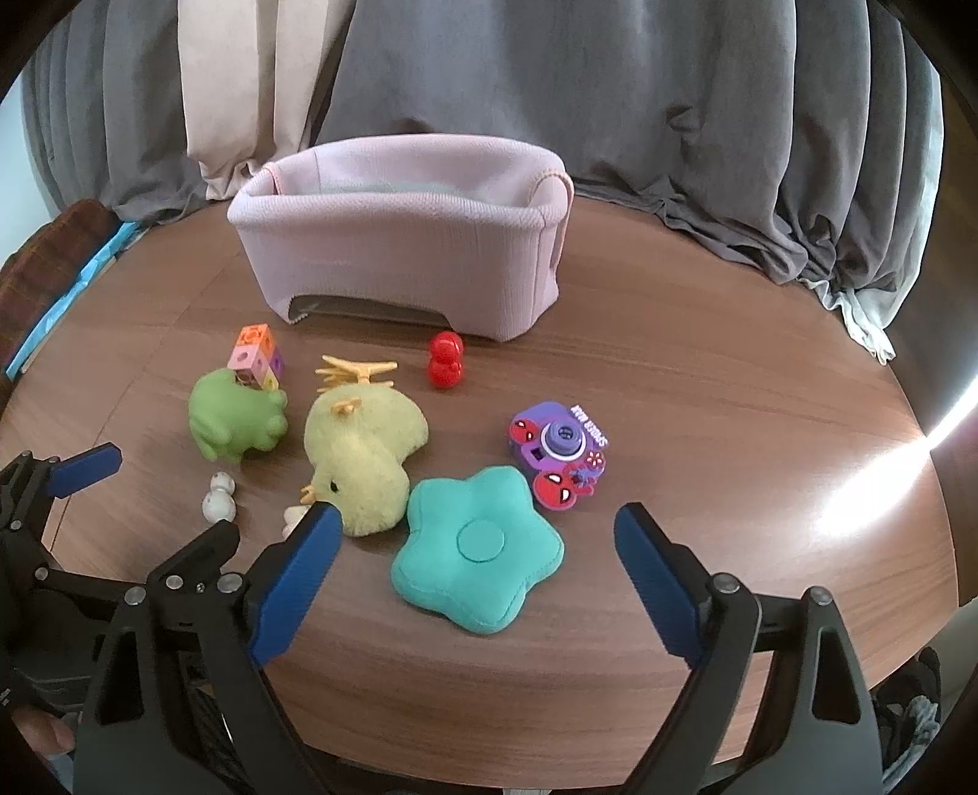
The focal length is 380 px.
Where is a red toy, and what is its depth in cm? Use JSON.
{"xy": [446, 349], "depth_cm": 22.2}
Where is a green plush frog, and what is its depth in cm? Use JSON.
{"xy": [232, 417], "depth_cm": 17.0}
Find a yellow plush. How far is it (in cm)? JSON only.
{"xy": [361, 426], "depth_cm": 16.6}
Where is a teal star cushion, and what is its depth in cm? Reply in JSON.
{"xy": [480, 545], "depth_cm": 15.5}
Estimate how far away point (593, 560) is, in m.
0.17
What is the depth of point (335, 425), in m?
0.16
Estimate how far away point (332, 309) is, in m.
0.27
